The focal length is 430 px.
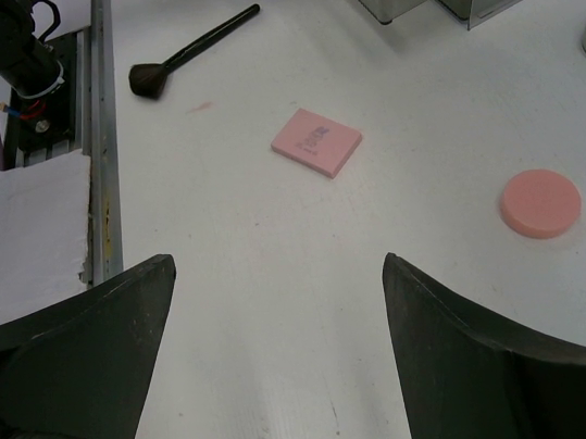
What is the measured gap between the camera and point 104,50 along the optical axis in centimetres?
58.2

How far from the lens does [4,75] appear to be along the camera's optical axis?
1.634ft

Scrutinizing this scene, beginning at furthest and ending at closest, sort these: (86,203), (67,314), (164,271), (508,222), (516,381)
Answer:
(86,203)
(508,222)
(164,271)
(67,314)
(516,381)

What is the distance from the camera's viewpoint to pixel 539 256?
321mm

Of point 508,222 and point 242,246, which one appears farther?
point 242,246

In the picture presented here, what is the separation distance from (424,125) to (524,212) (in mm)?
125

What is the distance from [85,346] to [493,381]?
7.8cm

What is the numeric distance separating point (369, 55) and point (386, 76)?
38 mm

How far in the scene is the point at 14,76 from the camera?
19.67 inches

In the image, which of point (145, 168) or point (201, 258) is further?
point (145, 168)

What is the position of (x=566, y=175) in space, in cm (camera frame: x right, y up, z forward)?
(22.6, 3.6, 34.7)

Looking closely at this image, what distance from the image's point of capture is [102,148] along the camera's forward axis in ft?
1.61

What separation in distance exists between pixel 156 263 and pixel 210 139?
0.34 metres

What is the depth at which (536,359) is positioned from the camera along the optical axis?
0.06m

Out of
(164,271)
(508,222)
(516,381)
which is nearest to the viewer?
(516,381)

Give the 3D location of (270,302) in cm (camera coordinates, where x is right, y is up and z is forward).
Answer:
(-1.9, -6.9, 35.2)

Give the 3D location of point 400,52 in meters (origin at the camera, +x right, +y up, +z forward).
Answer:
(0.115, 0.178, 0.452)

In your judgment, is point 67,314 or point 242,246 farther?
point 242,246

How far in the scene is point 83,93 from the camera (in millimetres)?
543

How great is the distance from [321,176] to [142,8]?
407 mm

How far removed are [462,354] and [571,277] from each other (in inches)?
11.28

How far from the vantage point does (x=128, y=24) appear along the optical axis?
58.9 cm

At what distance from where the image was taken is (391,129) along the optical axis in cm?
40.7
